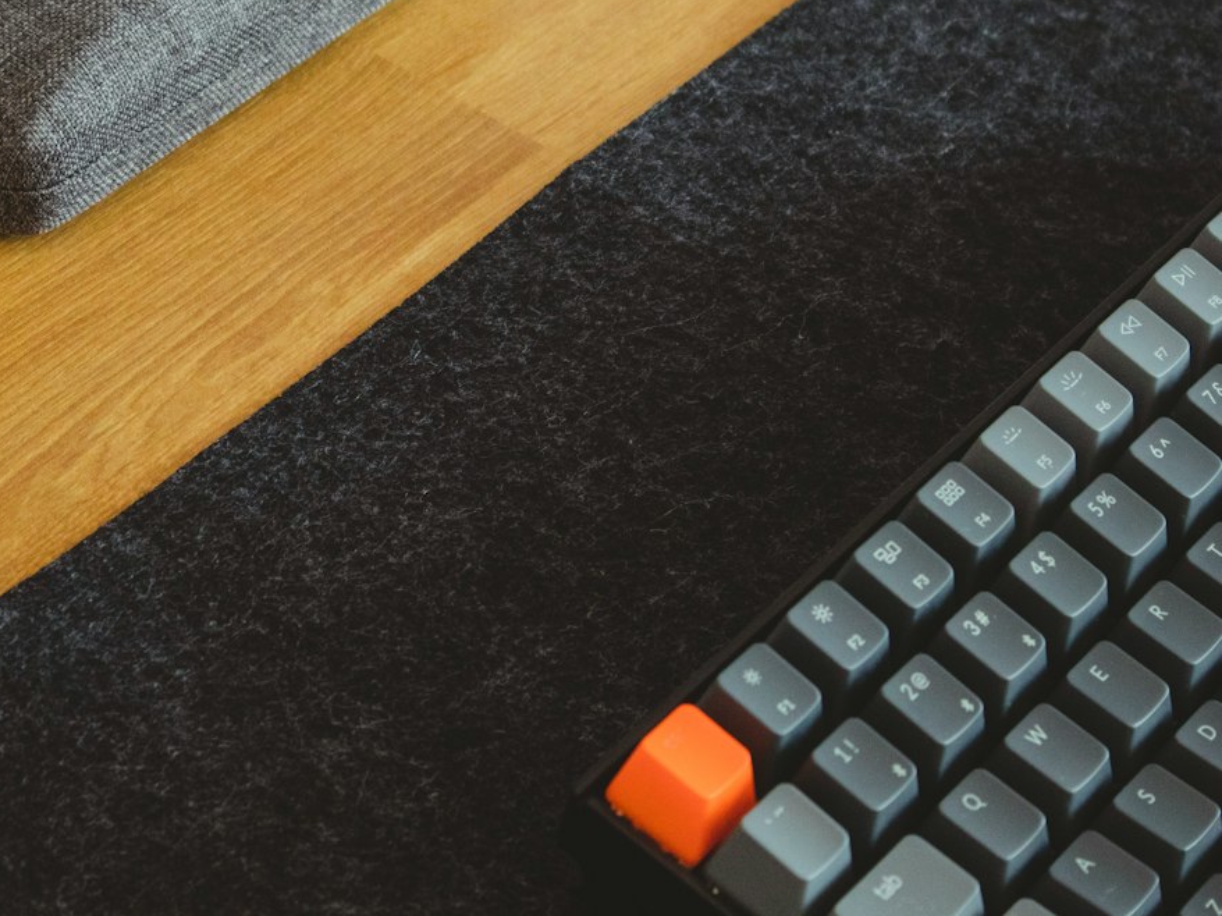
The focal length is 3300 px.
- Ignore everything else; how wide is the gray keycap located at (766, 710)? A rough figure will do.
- The gray keycap located at (766, 710) is roughly 2 centimeters across.
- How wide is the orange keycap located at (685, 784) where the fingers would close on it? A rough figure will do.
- Side to side, the width of the orange keycap located at (685, 784) is about 2 centimeters.
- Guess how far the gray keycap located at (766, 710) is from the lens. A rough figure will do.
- Relative to the camera, the gray keycap located at (766, 710) sits at a depth of 50 centimeters.
